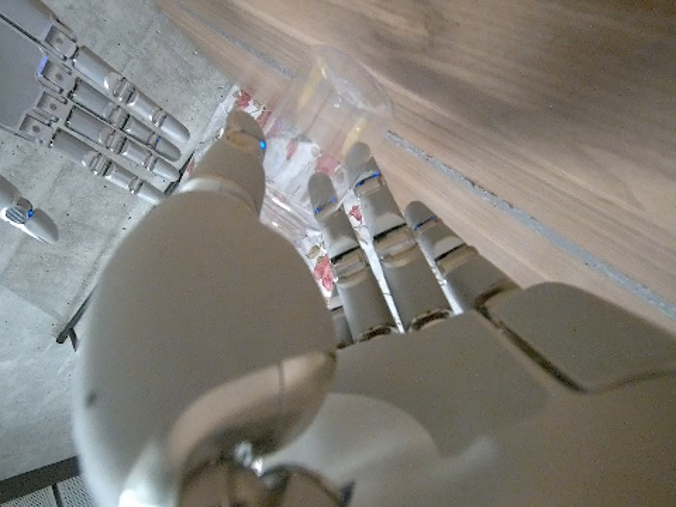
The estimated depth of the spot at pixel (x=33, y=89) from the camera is 211mm.
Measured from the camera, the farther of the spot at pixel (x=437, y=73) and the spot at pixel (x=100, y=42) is the spot at pixel (x=100, y=42).
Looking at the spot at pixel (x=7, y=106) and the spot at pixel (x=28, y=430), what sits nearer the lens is the spot at pixel (x=7, y=106).
